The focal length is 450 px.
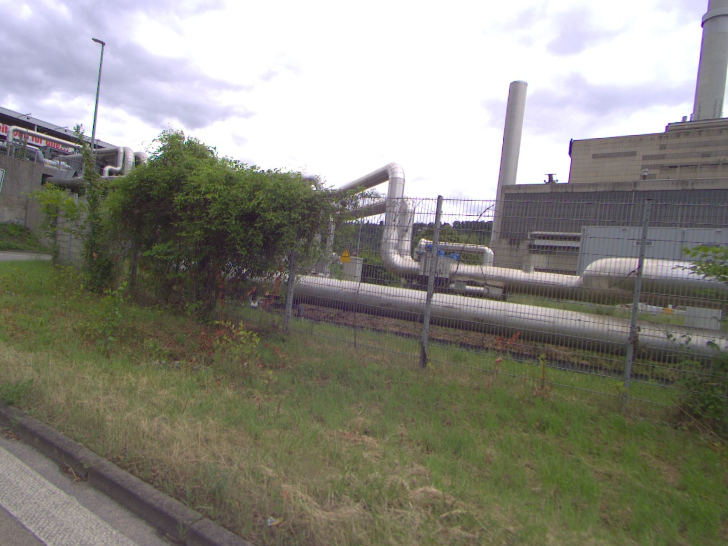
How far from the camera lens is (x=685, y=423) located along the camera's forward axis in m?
5.12

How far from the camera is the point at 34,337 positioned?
6040 mm

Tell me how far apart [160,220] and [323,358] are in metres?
5.36

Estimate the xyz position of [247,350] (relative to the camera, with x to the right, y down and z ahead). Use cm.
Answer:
(-183, 118, 699)

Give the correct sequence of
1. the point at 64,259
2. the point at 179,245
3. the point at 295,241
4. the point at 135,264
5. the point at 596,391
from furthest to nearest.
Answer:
the point at 64,259 → the point at 135,264 → the point at 179,245 → the point at 295,241 → the point at 596,391

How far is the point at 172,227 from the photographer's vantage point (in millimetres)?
9753

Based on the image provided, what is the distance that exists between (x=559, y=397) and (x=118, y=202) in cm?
903

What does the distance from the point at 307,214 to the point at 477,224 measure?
276 cm

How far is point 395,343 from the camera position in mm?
8168

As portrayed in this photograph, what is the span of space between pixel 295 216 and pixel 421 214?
2.04 m

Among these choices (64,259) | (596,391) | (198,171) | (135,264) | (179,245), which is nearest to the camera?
(596,391)

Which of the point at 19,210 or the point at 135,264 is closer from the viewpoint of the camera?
the point at 135,264

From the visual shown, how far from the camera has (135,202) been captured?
940 centimetres

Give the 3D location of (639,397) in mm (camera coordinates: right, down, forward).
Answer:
(3684, 1611, 6133)

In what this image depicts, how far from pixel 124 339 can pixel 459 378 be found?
536cm

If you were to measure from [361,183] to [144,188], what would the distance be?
17.0 ft

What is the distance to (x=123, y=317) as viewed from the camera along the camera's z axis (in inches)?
300

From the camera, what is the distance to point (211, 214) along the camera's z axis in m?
7.51

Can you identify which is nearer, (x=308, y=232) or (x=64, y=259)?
(x=308, y=232)

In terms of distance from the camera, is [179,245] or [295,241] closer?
[295,241]

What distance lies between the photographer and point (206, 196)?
24.6 feet

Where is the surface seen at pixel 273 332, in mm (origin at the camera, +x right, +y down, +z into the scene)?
(-1598, 1006, 7795)

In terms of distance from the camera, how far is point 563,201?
5.72 m
